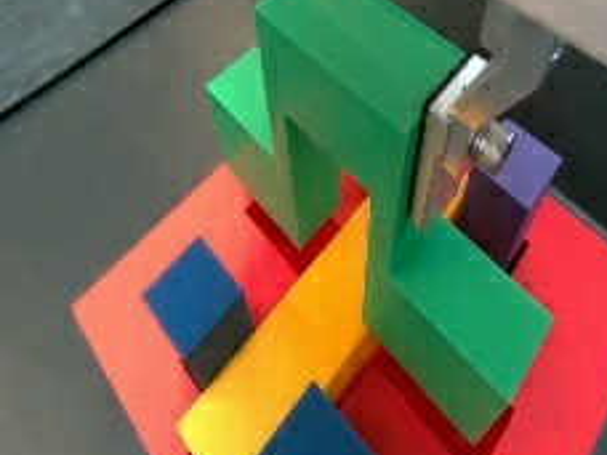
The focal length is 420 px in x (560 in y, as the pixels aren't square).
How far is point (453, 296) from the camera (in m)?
0.15
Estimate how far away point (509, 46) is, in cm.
9.1
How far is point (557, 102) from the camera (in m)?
0.29
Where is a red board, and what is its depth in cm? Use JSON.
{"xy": [603, 304], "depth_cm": 21.9}
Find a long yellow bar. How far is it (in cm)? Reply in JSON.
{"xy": [315, 333], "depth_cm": 18.6}
